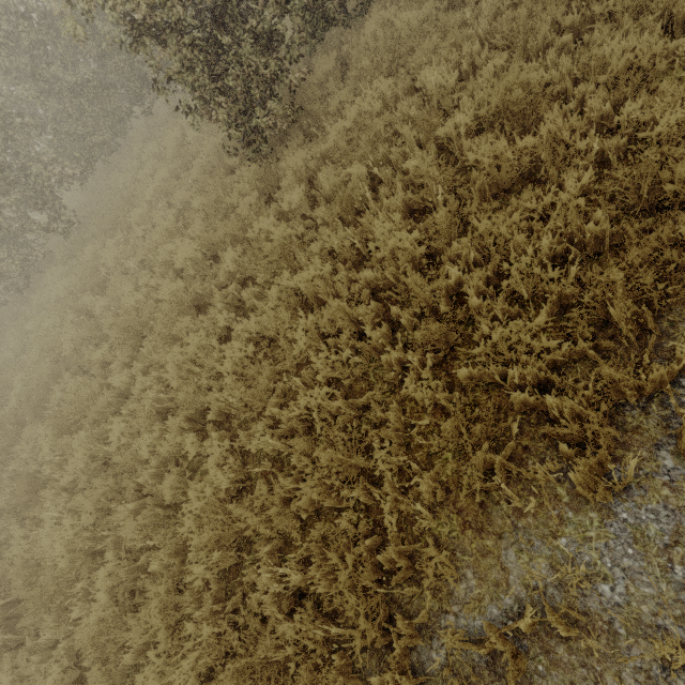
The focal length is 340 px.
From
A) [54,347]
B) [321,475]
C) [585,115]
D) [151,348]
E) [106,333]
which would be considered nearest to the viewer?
[321,475]

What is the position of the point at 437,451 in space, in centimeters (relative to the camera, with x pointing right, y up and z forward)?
(91, -104, 328)

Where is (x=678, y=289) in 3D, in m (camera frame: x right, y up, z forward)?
(2.68, 0.42, 2.74)

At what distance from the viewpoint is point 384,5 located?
22.6 ft

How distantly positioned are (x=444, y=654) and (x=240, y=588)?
2.27 metres

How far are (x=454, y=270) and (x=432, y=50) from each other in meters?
4.22

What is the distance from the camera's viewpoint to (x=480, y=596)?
2.68 meters

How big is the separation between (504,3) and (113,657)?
10.6 meters

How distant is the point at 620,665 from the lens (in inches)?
84.7

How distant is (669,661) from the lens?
6.76ft

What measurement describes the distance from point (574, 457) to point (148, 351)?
6624 mm

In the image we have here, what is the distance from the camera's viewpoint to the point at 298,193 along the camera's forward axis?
238 inches

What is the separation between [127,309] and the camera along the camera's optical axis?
752cm

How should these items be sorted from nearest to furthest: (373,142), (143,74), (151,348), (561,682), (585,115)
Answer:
(561,682)
(585,115)
(373,142)
(151,348)
(143,74)

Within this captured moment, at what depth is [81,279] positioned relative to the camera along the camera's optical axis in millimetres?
9688

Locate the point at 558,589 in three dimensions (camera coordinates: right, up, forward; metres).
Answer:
(1.54, -1.76, 2.45)

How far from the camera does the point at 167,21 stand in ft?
18.2

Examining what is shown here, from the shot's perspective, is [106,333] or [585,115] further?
[106,333]

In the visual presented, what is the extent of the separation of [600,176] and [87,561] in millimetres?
8186

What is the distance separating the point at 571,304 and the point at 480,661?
3087 millimetres

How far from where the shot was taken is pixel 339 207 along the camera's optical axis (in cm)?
493

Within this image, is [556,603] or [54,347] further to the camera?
[54,347]

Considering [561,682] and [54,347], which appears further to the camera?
[54,347]
